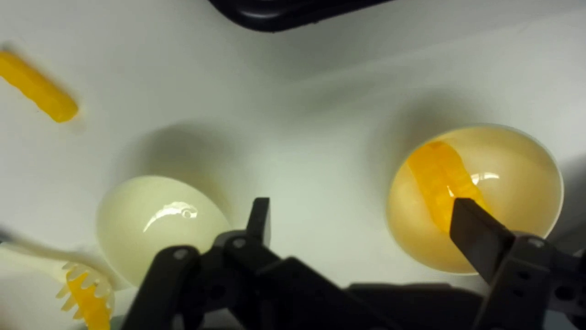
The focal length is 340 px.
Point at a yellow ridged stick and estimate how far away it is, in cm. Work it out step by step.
Position in the image: (38, 87)
Endpoints: (26, 96), (44, 74)
Span in pixels = sqrt((44 - 26)^2 + (96 - 74)^2) = 28 px
Physical span ≈ 1.7 cm
Distance from the camera = focal length * physical span / span in pixels = 340 * 1.7 / 28 = 20.6 cm
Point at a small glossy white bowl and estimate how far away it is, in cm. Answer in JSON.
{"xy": [155, 215], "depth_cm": 22.3}
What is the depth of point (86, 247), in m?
0.247
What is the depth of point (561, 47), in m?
0.169
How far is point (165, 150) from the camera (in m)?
0.212
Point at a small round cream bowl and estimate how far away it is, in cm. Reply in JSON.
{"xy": [517, 184], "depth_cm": 17.8}
